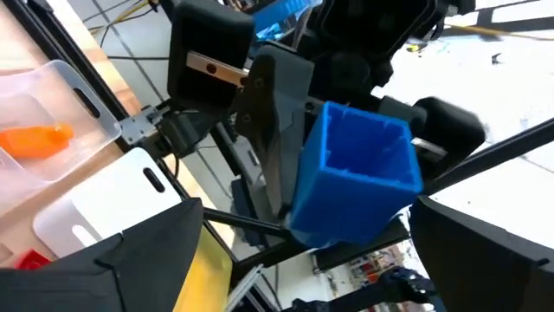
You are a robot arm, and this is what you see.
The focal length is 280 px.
the spot at <294, 241> depth estimate = 66.6 centimeters
the spot at <505, 77> depth estimate = 304.6 centimeters
the spot at <518, 115> depth estimate = 292.7 centimeters
the spot at <490, 196> depth estimate = 339.1 centimeters
the spot at <415, 132> depth estimate = 15.2 centimeters
the spot at <441, 287> depth estimate = 8.6 centimeters
